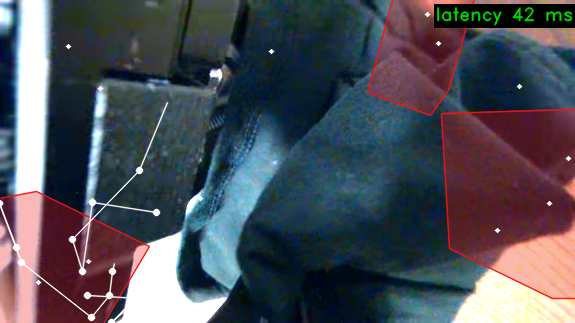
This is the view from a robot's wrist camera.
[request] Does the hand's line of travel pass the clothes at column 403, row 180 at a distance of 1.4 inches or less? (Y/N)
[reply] N.
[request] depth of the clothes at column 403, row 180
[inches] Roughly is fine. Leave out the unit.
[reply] 4
